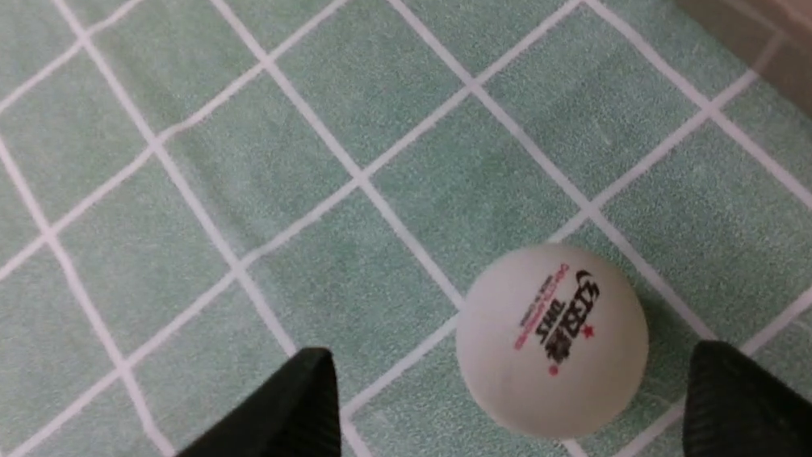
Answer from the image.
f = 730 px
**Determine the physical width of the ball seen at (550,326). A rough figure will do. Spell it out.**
Four centimetres

